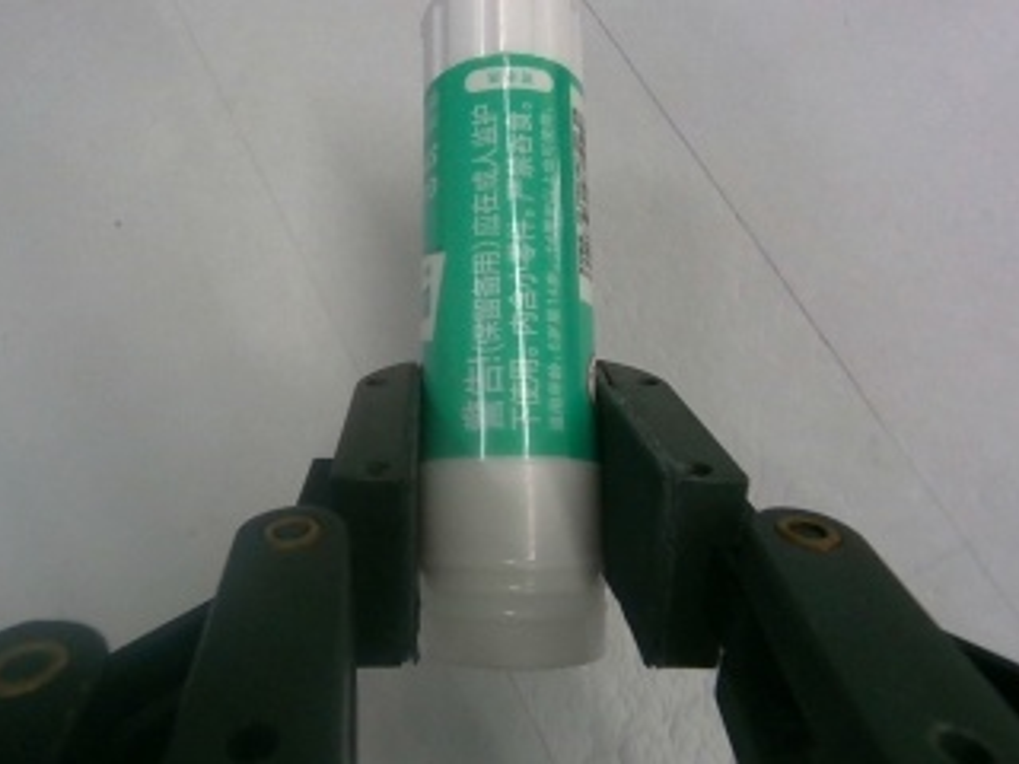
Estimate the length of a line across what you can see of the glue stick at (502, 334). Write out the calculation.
True span ≈ 1.9 cm
Edges: (421, 334), (590, 334)
Apparent span = 590 - 421 = 169 px
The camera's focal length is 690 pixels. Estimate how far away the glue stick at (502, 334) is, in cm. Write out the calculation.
Depth = focal length × true span / apparent span = 690 × 1.9 / 169 = 7.8 cm
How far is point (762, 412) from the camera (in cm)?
14.3
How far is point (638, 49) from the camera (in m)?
0.166
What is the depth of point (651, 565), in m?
0.069
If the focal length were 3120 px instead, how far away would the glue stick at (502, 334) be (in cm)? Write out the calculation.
Depth = focal length × true span / apparent span = 3120 × 1.9 / 169 = 35.1 cm
